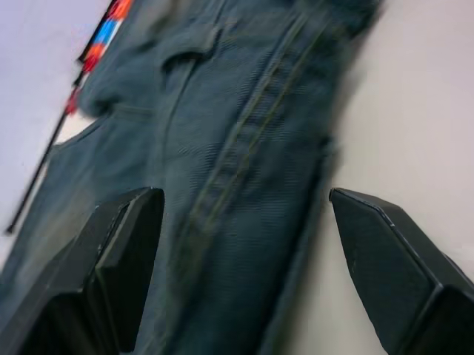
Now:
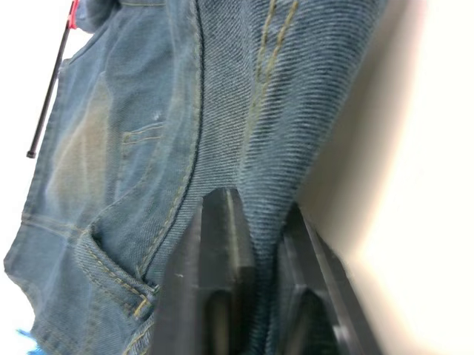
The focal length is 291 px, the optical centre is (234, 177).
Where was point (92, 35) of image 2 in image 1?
[92, 119]
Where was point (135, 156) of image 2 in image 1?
hidden
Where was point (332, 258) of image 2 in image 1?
on the gripper
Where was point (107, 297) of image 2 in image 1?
out of view
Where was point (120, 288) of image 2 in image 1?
out of view
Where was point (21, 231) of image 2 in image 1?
out of view
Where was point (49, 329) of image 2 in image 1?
out of view
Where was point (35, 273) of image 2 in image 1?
out of view
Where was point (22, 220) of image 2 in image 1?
out of view
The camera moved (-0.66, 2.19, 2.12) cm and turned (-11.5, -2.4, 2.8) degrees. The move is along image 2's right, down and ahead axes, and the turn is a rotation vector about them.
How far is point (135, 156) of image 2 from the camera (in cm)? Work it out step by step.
In image 1: hidden, so can't triangulate
Depth ≈ 16.0 cm
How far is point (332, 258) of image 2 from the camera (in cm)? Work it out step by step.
In image 1: it moves with the camera, so can't triangulate
Depth ≈ 6.0 cm
